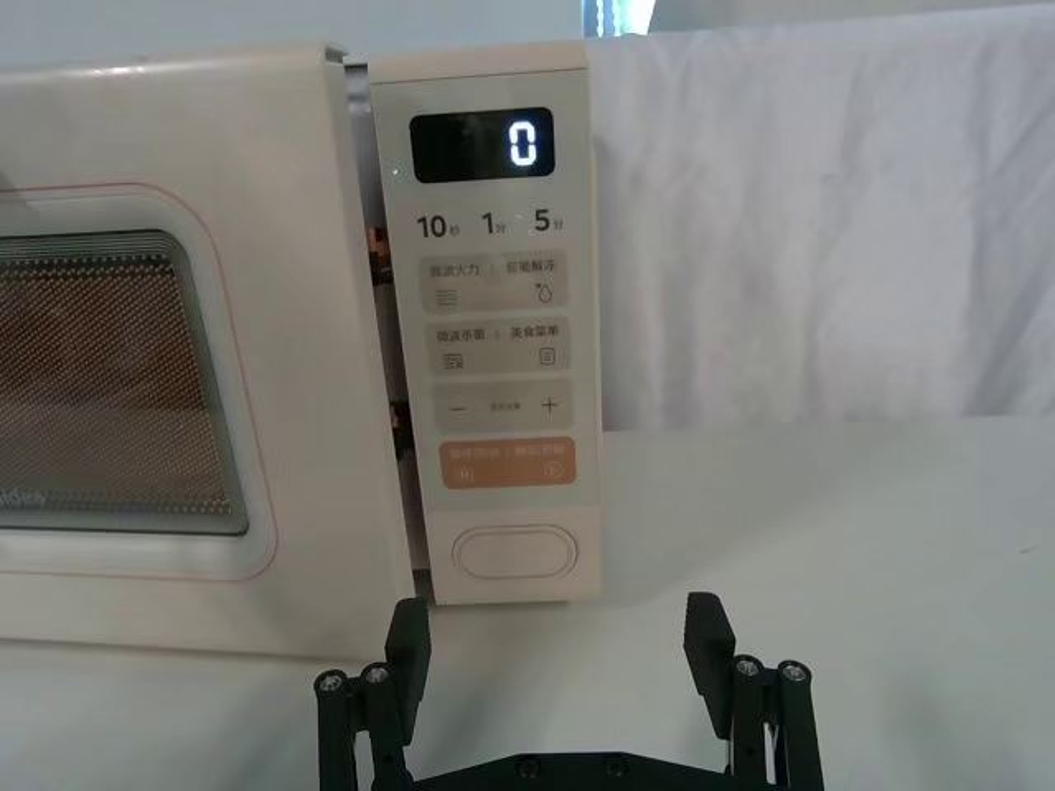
Operator: Checking: how far is the orange key from my camera right now (cm)? A rough figure will do.
Robot: 28 cm.
Operator: How long is the orange key, as best you can tell (cm)? A rough figure will do.
Robot: 6 cm.
Operator: What length does the button have (cm)? A rough figure will do.
Robot: 6 cm.
Operator: What distance is the microwave door from the camera at (cm)? A rough figure will do.
Robot: 22 cm.
Operator: From the button at column 518, row 549, how far is the control panel at column 493, row 332 (cm)? A rough figure will do.
Robot: 10 cm.
